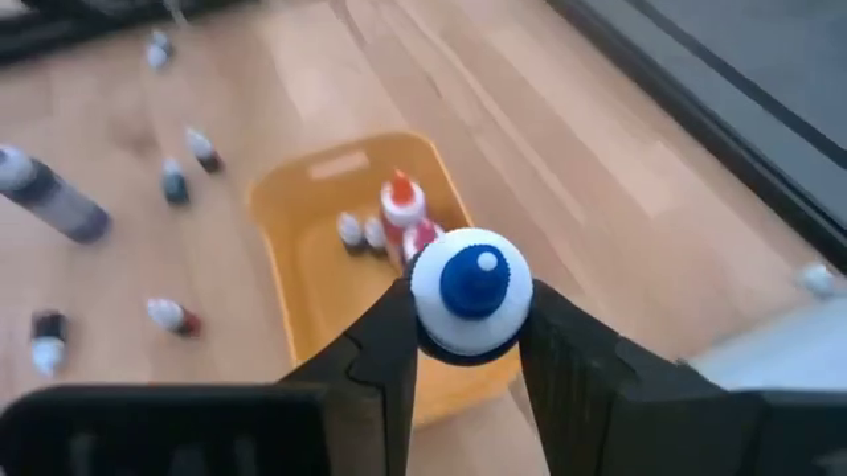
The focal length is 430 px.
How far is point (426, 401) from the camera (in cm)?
30.6
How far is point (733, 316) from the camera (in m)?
0.33
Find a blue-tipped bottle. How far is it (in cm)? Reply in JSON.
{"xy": [469, 273], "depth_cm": 8.5}
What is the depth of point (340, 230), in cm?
34.3
